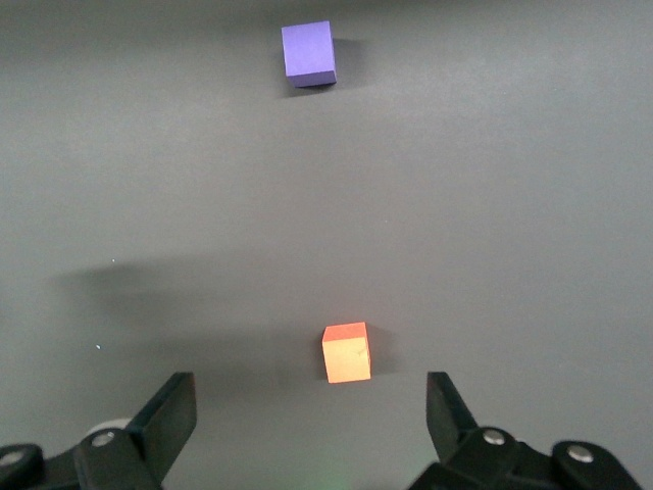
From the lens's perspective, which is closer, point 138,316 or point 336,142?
point 336,142

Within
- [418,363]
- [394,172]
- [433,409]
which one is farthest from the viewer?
[418,363]

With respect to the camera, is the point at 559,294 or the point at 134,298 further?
the point at 134,298

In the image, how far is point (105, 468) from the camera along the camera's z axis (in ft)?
0.315

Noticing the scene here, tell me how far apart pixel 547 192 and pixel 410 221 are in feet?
0.631

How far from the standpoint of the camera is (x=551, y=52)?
1.709 feet

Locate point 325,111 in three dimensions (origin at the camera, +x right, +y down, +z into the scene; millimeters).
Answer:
(-4, -190, 557)

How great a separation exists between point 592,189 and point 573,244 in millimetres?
79

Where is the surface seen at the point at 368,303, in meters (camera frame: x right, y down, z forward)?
(0.060, 0.086, 0.593)

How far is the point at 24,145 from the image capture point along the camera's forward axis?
604mm

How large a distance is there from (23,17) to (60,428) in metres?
0.655

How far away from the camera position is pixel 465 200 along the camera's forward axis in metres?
0.559

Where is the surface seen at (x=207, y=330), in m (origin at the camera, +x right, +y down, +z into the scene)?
(-0.192, 0.132, 0.623)

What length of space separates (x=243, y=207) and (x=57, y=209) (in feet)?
0.987

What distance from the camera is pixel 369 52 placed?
54.0 cm

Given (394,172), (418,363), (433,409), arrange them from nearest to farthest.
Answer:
(433,409) < (394,172) < (418,363)

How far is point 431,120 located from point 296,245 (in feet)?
0.855

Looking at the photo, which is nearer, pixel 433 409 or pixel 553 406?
pixel 433 409

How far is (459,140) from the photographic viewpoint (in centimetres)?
54.7

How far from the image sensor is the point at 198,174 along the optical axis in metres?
0.587

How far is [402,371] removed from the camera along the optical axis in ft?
1.983

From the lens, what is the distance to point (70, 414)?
26.34 inches

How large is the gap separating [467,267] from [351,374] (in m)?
0.226
